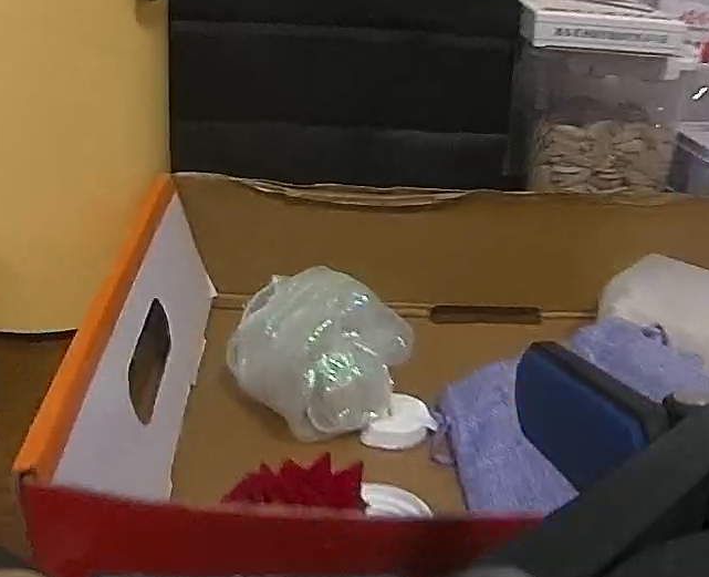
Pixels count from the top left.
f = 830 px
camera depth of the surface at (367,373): 30.7 cm
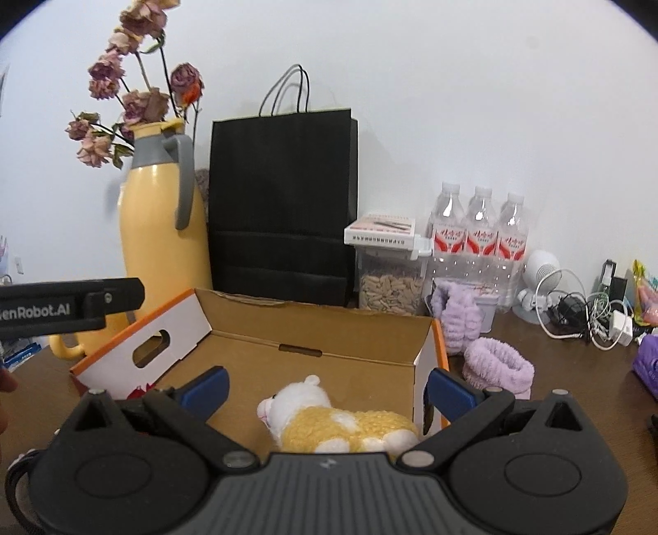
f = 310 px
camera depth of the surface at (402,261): 44.4 cm
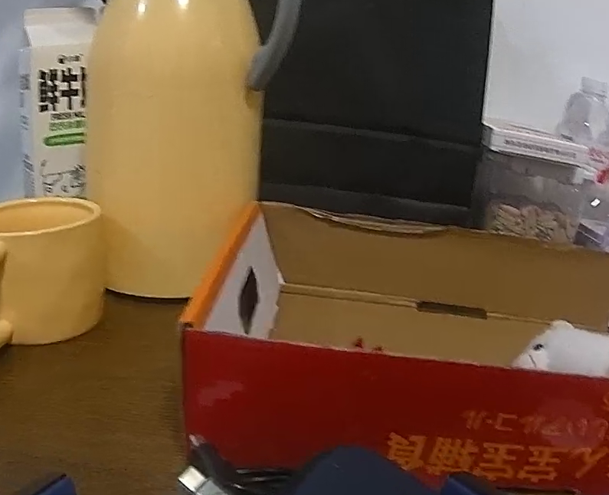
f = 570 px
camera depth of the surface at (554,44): 61.2 cm
